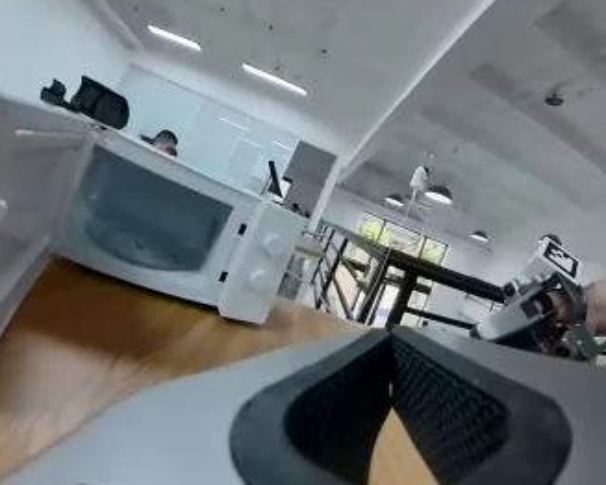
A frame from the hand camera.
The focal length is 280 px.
Input: Tell me the distance from the viewpoint to point (493, 141). Answer in m. Format: JSON
Output: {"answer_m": 4.29}
Input: Report the depth value at point (406, 99). Answer in m. Format: JSON
Output: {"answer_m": 1.95}
Input: Where along the depth axis is point (165, 206), counting from the camera? Answer in m. Format: JSON
Output: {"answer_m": 0.54}
Input: Can you tell me which is farther away, point (538, 204) or point (586, 99)? Format: JSON
Output: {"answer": "point (538, 204)"}
Input: Which of point (347, 136) and point (527, 308) is the camera farther from? Format: JSON
Output: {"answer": "point (347, 136)"}
